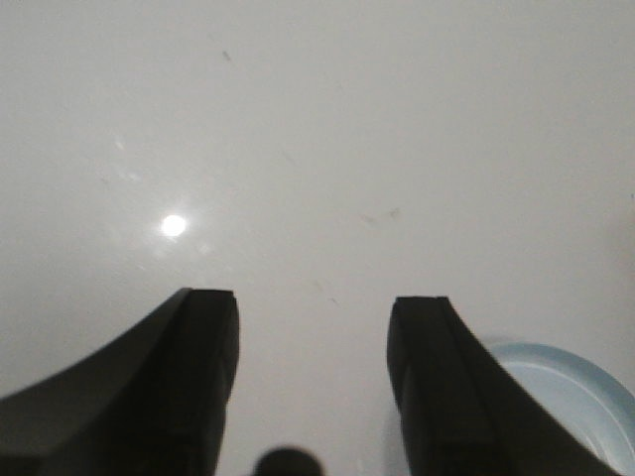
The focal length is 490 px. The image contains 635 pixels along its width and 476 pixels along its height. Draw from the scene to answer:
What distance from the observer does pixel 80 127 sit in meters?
0.453

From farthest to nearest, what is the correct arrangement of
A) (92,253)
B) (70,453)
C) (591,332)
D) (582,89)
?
(582,89), (92,253), (591,332), (70,453)

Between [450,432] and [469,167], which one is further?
[469,167]

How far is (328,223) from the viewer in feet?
1.356

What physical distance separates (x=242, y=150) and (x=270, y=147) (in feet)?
0.083

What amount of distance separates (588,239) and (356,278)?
0.192m

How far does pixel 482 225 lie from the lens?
0.407 metres

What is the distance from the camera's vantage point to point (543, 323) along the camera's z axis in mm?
380

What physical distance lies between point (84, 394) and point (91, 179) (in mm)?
405

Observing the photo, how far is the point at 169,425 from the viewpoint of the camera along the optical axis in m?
0.073

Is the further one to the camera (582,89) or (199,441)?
(582,89)

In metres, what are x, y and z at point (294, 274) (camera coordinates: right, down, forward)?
(-0.020, 0.048, 0.400)

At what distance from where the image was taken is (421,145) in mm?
433

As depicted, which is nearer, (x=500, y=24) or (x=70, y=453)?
(x=70, y=453)

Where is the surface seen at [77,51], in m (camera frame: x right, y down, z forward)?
(-0.234, -0.161, 0.478)

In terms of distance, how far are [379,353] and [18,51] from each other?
446 mm

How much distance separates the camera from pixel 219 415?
0.091m

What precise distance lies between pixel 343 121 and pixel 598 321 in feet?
0.866

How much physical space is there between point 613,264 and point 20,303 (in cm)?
48.2

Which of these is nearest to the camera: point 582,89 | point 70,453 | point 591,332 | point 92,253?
point 70,453

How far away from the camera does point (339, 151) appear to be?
17.10 inches

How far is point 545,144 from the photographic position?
428 millimetres

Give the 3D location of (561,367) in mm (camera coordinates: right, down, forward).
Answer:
(182, 113, 367)
